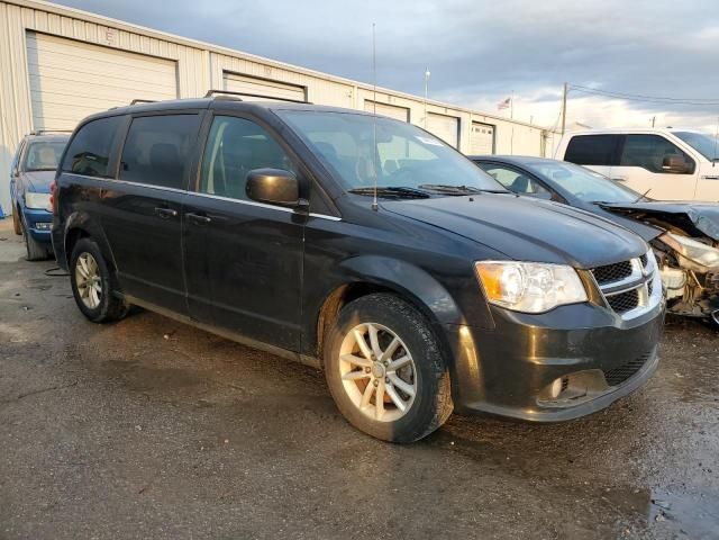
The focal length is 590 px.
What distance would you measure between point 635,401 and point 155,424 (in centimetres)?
284

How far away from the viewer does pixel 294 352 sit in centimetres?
341

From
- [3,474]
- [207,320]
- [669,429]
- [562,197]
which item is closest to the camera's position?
[3,474]

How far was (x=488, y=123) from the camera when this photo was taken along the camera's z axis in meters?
32.9

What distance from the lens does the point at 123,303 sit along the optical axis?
4941 mm

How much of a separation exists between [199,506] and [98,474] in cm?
59

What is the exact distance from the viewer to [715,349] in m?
4.68

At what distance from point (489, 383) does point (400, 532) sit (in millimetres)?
764

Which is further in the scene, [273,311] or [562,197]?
[562,197]

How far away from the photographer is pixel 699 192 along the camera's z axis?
8539 mm

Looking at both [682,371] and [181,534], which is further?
[682,371]

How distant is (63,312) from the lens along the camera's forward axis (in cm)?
561

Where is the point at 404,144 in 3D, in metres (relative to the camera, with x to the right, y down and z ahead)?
(0.32, -0.88, 4.15)

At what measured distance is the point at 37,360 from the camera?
14.0 feet

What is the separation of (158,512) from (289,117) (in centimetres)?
230

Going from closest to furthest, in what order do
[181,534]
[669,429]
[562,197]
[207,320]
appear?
[181,534] → [669,429] → [207,320] → [562,197]

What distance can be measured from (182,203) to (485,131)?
31.2m

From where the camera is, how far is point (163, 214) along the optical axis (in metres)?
4.02

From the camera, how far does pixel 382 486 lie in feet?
8.64

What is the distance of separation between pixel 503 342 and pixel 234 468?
1.39 meters

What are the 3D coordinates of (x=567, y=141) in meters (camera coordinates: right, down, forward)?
(3.45, -2.13, 9.77)

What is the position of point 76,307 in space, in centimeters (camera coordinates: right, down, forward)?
(-277, 37, 577)

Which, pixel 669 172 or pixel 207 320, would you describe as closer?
pixel 207 320
